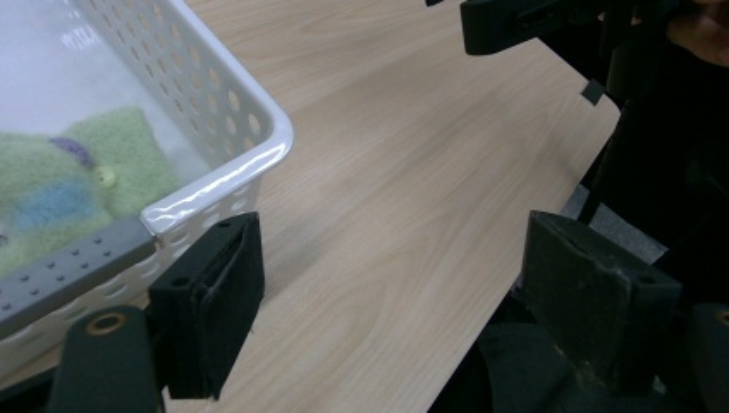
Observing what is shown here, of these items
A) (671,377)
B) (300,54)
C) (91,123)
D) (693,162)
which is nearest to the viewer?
(671,377)

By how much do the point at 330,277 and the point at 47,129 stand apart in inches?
6.85

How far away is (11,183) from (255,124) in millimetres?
87

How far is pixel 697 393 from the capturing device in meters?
0.06

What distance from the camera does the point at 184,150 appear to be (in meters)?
0.22

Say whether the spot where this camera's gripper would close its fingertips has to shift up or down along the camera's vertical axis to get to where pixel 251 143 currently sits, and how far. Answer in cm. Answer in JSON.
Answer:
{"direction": "up", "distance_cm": 3.6}

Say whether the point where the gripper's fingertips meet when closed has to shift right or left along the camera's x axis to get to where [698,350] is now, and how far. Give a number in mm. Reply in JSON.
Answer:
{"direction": "right", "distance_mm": 40}

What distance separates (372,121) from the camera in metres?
0.28

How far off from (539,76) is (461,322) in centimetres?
30.9

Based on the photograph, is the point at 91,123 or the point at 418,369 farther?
the point at 418,369

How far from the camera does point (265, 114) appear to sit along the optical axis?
0.488 feet

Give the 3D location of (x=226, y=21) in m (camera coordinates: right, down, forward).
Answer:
(-0.107, -0.142, 0.285)

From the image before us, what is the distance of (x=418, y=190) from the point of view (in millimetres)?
267

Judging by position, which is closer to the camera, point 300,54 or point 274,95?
point 274,95

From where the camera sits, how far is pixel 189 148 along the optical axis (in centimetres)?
21.9

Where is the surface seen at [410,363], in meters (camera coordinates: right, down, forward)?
(0.025, 0.086, 0.204)

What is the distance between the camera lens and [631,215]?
3.888 feet

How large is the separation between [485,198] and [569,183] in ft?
0.34

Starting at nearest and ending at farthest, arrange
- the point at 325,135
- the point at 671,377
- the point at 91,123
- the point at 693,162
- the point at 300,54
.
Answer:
the point at 671,377 → the point at 91,123 → the point at 325,135 → the point at 300,54 → the point at 693,162

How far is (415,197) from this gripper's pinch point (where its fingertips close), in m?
0.15

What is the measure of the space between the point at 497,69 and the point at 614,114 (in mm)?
158

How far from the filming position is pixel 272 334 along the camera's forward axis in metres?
0.19

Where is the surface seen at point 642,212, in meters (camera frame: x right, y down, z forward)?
(0.854, 0.017, 1.140)

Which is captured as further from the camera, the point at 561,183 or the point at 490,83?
the point at 490,83

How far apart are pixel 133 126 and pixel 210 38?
0.183 feet

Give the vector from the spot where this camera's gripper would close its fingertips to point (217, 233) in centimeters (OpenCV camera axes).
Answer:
(-4.3, -0.2, -3.0)

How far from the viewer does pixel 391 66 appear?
32.7 cm
